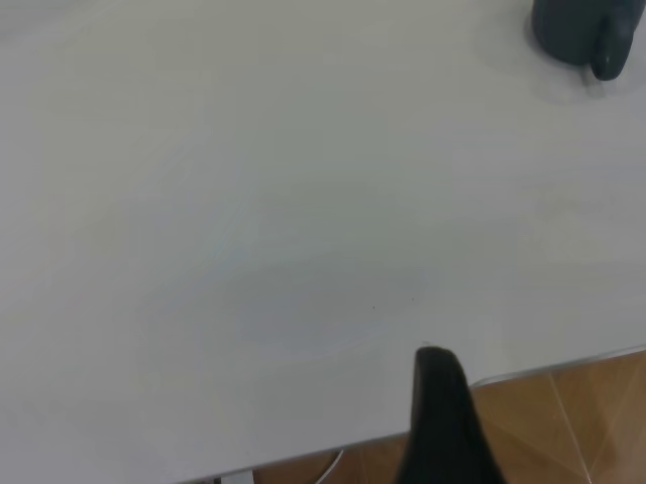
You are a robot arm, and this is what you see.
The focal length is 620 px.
Need depth of the point at (159, 253) from the camera. Report lengths in m. Digits only.
Answer: 0.485
Please give distance of the point at (240, 210) from the point at (90, 253). Report lengths in m. Digits only.
Answer: 0.122
Along the viewing direction, how far away is the point at (371, 65) (m)? Digits only.
Answer: 0.552
How far from the camera would you say the point at (62, 384) is (m)? Digits only.
Answer: 0.446
What depth would a depth sensor at the camera report for the point at (583, 180) (m)? Digits only.
Answer: 0.491
What's the 3D distance the point at (371, 65) to the point at (583, 180) (m)? Digits only.
Answer: 0.206
What distance separates the point at (159, 253) from the point at (62, 384) (m)? Digits only.
Answer: 0.117
